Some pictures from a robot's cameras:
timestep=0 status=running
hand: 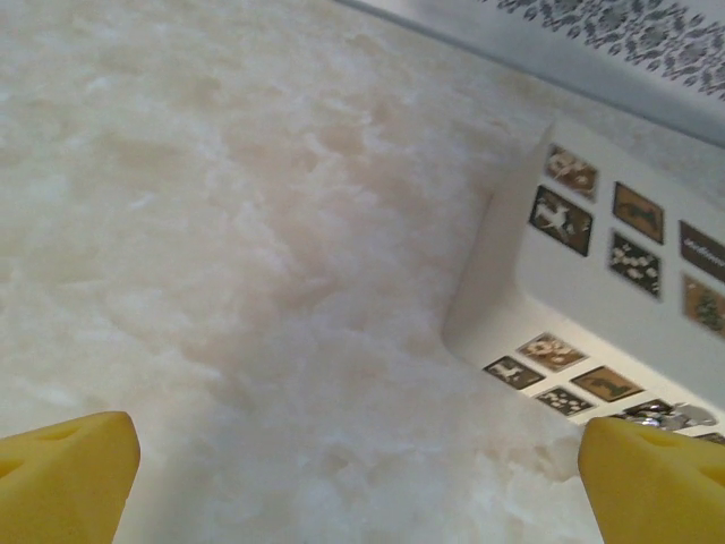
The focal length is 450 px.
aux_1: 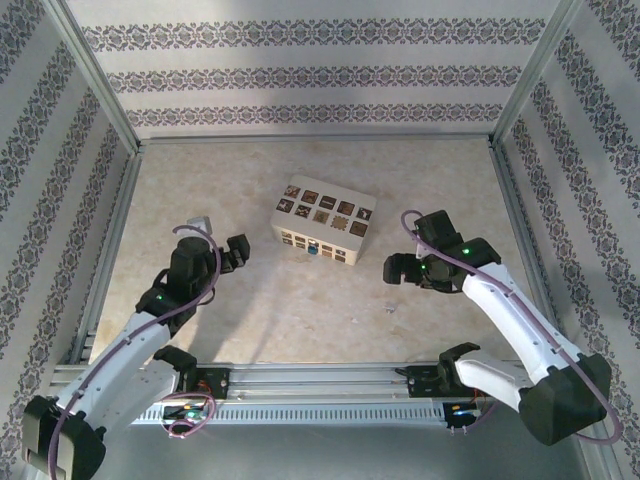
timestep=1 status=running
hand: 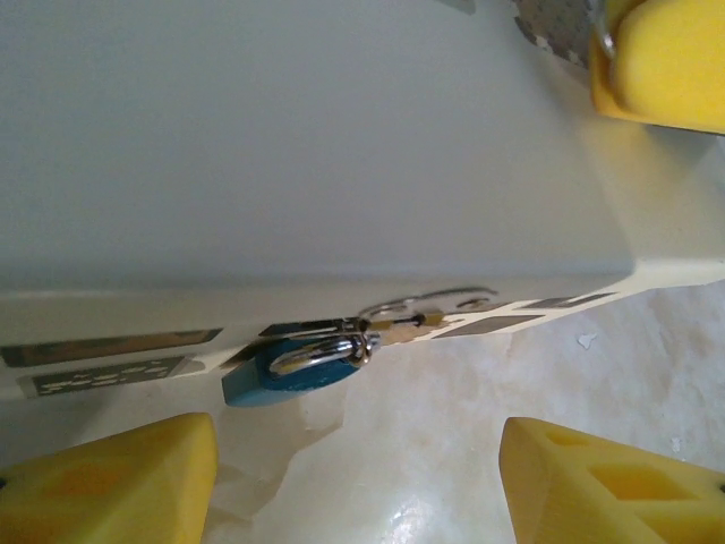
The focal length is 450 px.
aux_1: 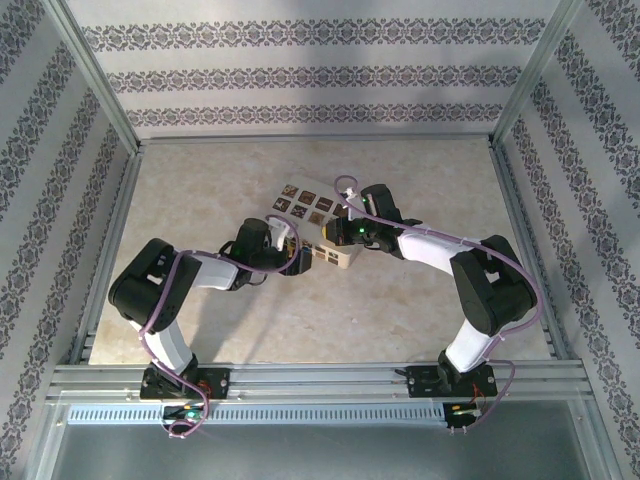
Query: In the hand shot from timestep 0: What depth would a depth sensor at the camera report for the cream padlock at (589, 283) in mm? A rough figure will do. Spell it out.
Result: two hundred thirty-eight millimetres
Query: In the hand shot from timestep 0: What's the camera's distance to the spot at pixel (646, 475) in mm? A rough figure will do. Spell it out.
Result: seventy-five millimetres
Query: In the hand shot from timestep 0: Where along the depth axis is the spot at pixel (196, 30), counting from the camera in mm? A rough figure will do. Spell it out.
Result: three hundred sixty-nine millimetres
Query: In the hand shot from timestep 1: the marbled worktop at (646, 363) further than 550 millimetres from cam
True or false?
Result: false
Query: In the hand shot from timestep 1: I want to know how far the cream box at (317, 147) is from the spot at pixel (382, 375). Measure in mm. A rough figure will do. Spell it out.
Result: one hundred five millimetres
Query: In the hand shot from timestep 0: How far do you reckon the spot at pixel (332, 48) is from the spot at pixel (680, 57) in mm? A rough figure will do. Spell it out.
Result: four hundred thirty-four millimetres
